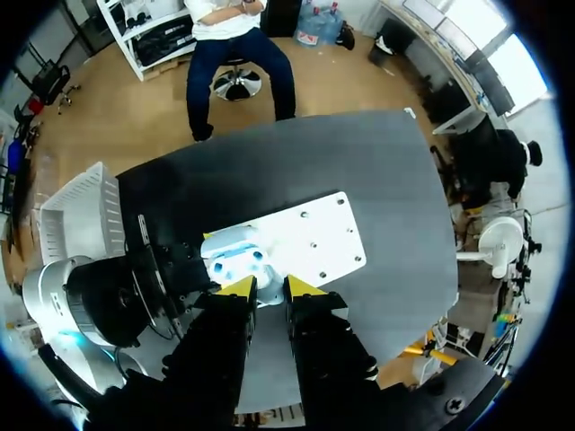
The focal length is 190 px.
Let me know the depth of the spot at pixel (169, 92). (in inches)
46
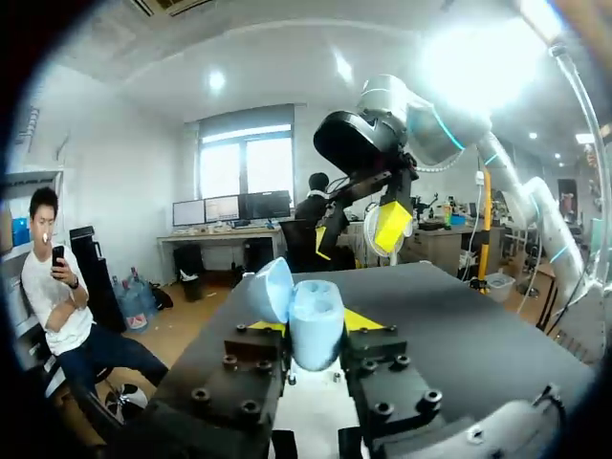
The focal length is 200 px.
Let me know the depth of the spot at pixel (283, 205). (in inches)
99
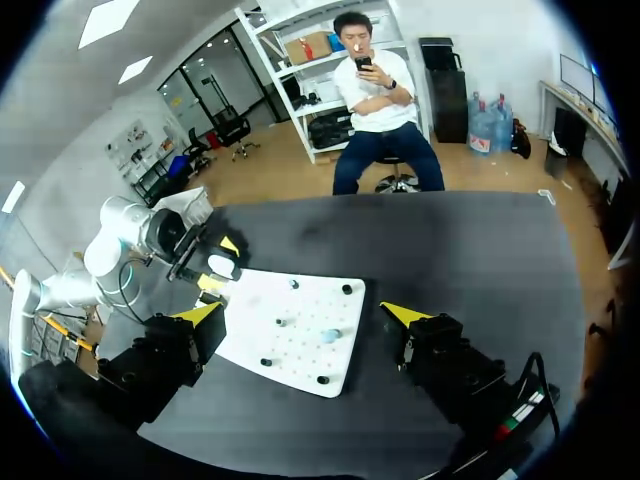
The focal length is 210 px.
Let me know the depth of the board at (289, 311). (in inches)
11
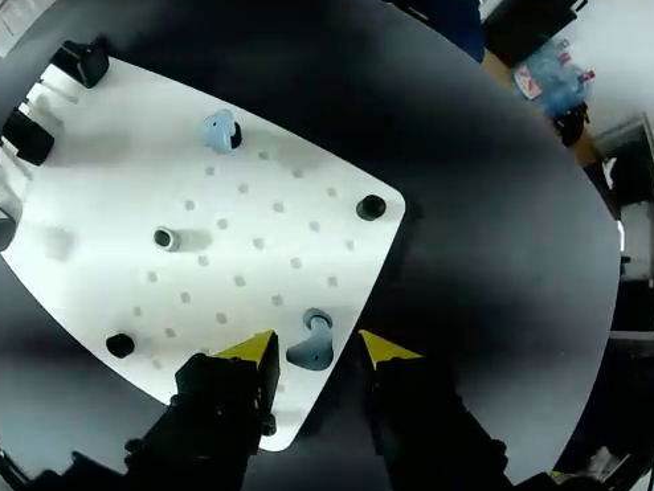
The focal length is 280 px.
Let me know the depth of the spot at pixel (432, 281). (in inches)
6
